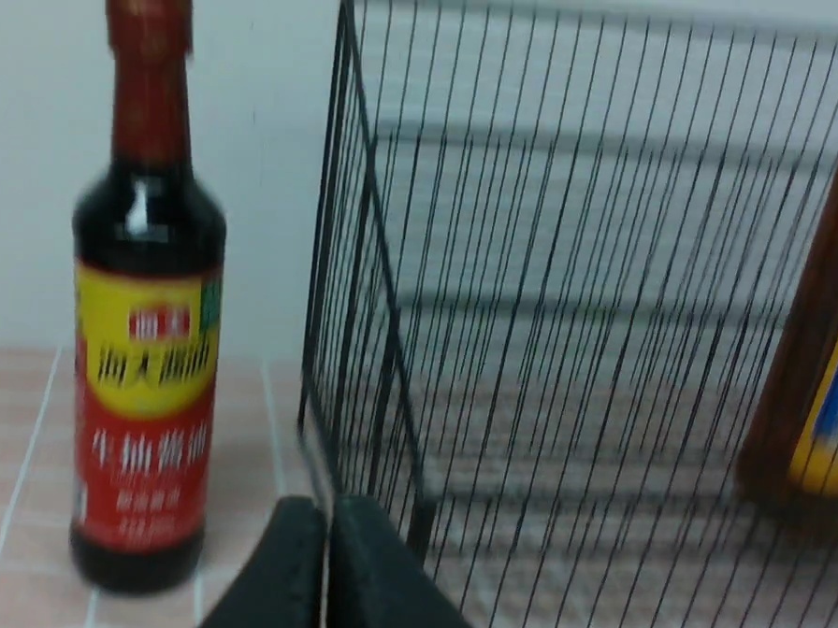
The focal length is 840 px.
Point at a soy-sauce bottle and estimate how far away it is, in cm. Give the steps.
Position in the image: (143, 355)
Opposite edges: (75, 296), (222, 298)
Apparent size = √((222 − 75)² + (298 − 296)²) = 147 px
Actual size ≈ 5.8 cm
Depth = focal length × actual size ÷ apparent size = 840 × 5.8 ÷ 147 = 33.1 cm
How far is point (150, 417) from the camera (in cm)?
34.9
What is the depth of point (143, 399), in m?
0.34
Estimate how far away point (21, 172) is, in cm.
55.0
